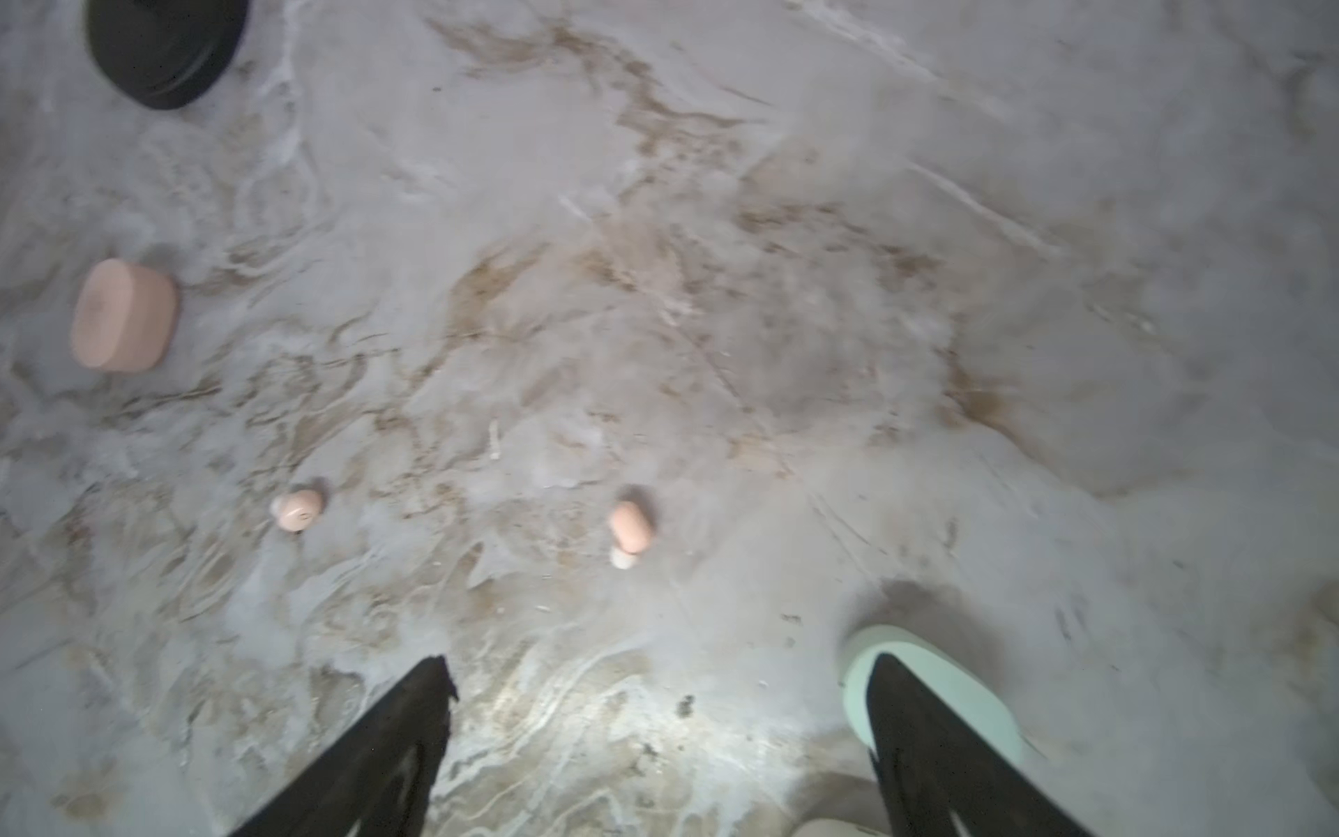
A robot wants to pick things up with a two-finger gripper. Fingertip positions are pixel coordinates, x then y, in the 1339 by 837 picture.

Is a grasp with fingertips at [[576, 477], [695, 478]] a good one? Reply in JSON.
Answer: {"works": false, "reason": "misses"}

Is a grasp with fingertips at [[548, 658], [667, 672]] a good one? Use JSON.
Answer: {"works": false, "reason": "misses"}

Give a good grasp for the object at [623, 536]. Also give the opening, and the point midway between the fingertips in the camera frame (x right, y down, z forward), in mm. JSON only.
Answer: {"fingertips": [[594, 530], [676, 536]], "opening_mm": 38, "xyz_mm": [-11, 50, 211]}

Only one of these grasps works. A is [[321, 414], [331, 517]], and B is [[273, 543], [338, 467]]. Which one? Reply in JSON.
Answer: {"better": "B", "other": "slips"}

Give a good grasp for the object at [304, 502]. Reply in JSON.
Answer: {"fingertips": [[298, 472], [308, 550]]}

